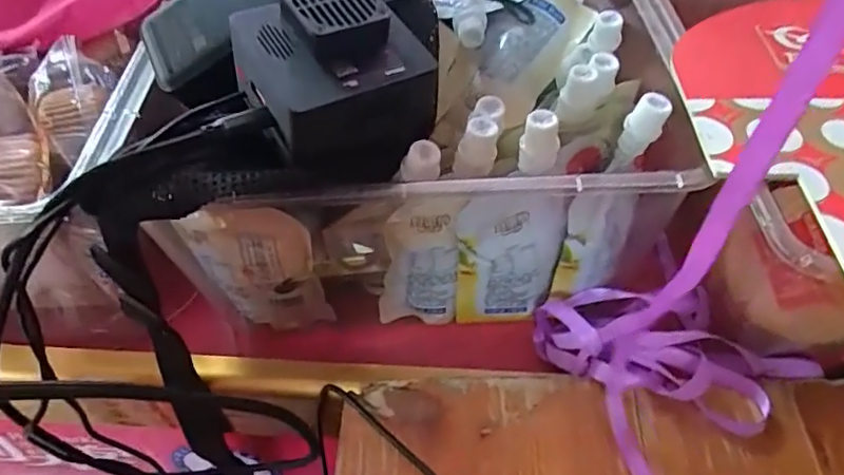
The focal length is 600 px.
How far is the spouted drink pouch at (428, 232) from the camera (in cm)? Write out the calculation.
Edges: (433, 142), (414, 316)
Real size ≈ 9.5 cm
Size in pixels = √((433 − 414)² + (316 − 142)²) = 175 px
Distance from the camera = focal length × real size ÷ size in pixels = 600 × 9.5 ÷ 175 = 32.6 cm
